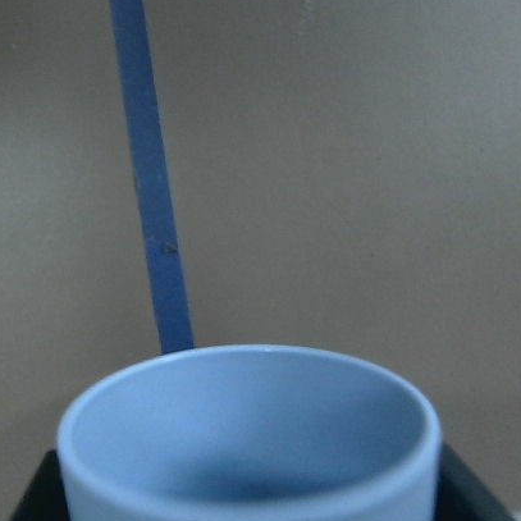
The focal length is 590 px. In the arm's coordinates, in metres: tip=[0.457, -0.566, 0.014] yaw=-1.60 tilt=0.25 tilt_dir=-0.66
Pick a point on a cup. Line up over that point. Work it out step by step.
Cup: at (250, 449)
Where the gripper would land: (244, 464)
Error right in the picture ≈ 0.003 m
Error up in the picture ≈ 0.003 m
Picture right, in the arm's axes = (cos(yaw), sin(yaw)) = (cos(-1.60), sin(-1.60)) = (-0.029, -1.000)
Picture up, in the arm's axes = (-sin(yaw), cos(yaw)) = (1.000, -0.029)
Move = error right × picture right + error up × picture up = 0.003 × (-0.029, -1.000) + 0.003 × (1.000, -0.029) = (0.003, -0.003) m
New position = tip + move = (0.457, -0.566) + (0.003, -0.003) = (0.460, -0.569) m
Length of the move = √(0.003² + (-0.003)²) = 0.004 m
Lined up before the move (within 0.02 m)? 0.004 < 0.02, so yes
